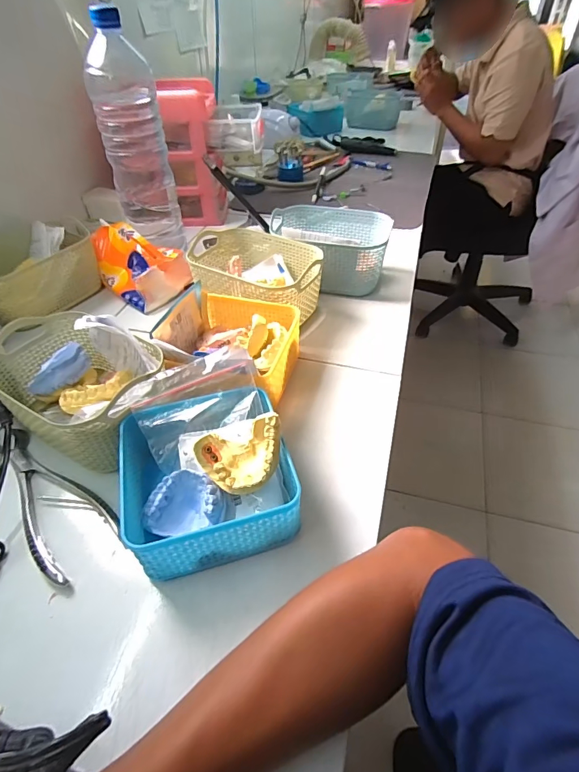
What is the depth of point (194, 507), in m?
0.327
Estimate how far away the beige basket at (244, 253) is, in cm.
56.0
